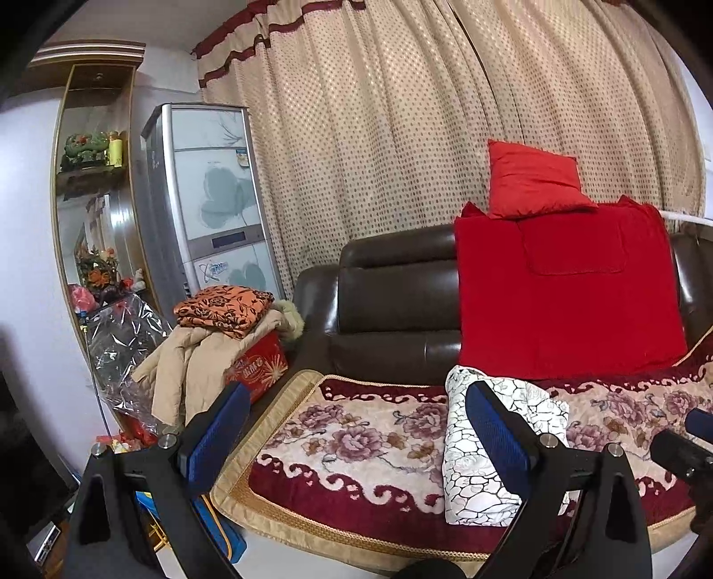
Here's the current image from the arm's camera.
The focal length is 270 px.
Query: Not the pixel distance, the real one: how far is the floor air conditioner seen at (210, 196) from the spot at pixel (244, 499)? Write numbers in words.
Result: one hundred fourteen centimetres
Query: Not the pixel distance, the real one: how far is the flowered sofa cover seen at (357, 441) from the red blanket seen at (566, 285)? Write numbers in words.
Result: seventy-five centimetres
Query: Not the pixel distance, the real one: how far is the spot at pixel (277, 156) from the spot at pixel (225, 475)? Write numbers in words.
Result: one hundred thirty-one centimetres
